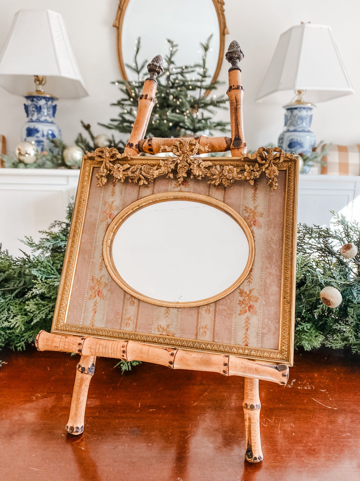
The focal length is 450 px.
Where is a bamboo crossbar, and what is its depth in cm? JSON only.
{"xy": [163, 355], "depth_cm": 60.6}
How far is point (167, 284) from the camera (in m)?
0.654
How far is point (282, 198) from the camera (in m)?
0.649
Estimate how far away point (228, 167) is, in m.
0.662
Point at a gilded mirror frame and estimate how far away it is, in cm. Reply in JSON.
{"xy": [164, 340], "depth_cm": 63.2}
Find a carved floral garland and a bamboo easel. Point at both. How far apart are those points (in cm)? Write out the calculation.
Carved floral garland: pixel (190, 164), depth ≈ 68.2 cm
Bamboo easel: pixel (174, 353), depth ≈ 60.4 cm
Offset in the image plane ≈ 26.8 cm
Depth offset = 68.2 - 60.4 = 7.8 cm
Total distance = √(offset in the image plane² + depth offset²) = √(26.8² + 7.8²) = 27.9 cm
